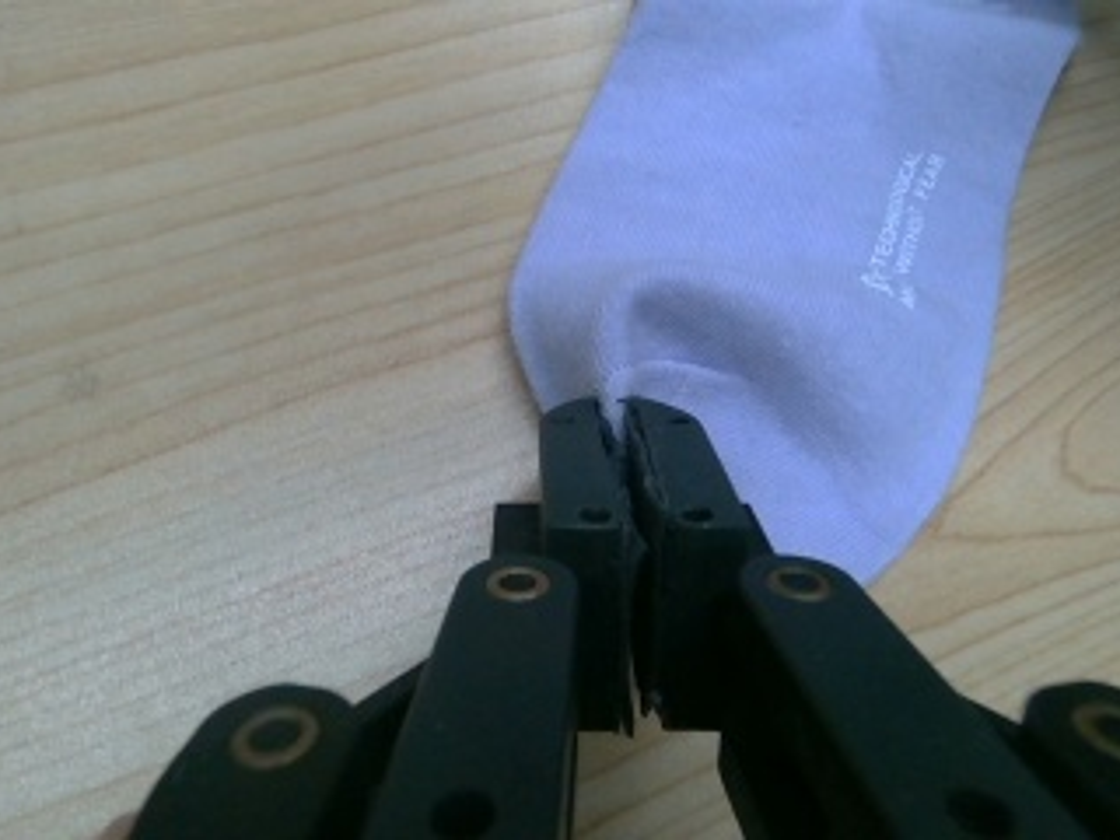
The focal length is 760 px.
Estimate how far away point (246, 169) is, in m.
0.131
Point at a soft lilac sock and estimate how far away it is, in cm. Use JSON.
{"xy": [761, 271], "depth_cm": 11.6}
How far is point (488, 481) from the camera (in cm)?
11.5
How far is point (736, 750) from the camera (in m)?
0.073
